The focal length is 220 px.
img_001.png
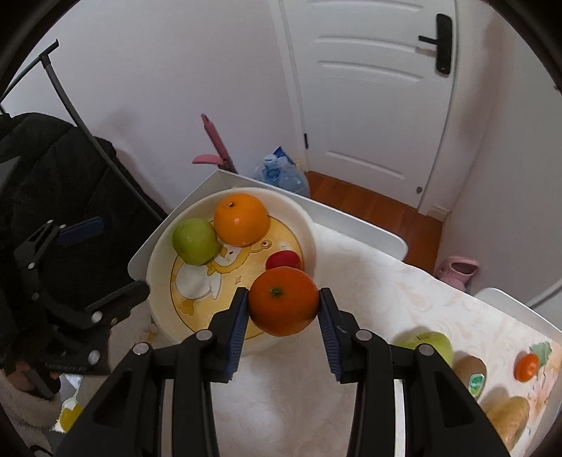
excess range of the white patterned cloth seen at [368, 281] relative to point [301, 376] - 3.8 cm
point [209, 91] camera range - 63.1 cm
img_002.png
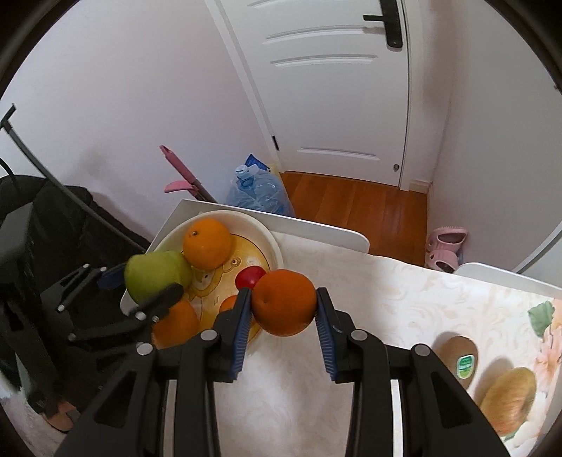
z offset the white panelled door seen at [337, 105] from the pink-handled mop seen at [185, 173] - 43.9 cm
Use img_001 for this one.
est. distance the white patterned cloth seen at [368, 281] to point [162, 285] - 23.0 cm
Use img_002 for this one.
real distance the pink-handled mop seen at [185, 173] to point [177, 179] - 41.3 cm
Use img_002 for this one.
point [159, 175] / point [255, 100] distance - 67.1 cm
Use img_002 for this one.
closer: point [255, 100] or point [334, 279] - point [334, 279]
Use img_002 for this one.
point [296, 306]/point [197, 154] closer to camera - point [296, 306]
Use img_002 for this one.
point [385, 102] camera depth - 73.5 cm
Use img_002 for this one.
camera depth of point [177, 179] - 76.7 cm
